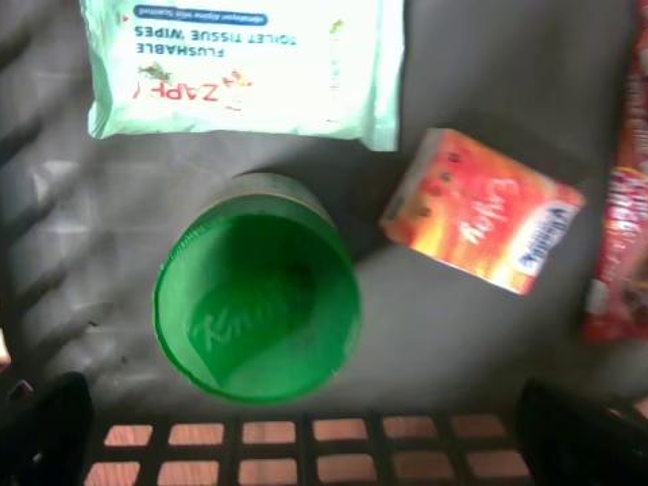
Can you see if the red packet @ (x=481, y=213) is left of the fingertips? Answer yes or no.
no
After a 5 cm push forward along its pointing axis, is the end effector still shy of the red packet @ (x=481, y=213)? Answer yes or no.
yes
